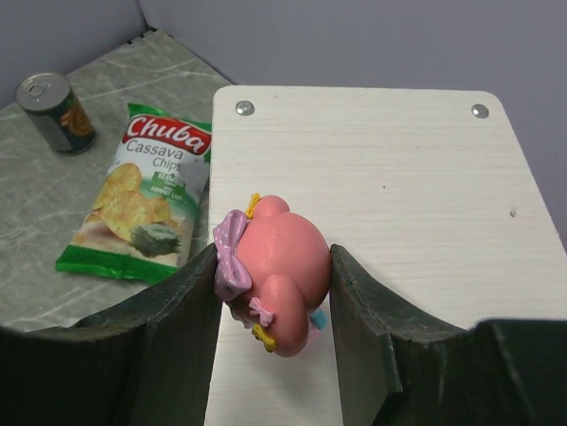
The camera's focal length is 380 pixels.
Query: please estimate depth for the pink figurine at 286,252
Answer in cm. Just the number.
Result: 12.7
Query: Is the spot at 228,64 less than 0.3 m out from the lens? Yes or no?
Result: No.
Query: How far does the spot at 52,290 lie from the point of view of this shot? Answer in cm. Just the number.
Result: 52.1
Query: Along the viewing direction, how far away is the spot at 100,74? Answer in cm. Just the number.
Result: 70.7
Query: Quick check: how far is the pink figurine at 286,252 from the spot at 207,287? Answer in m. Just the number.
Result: 0.028
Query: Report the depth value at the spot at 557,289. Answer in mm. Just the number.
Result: 200
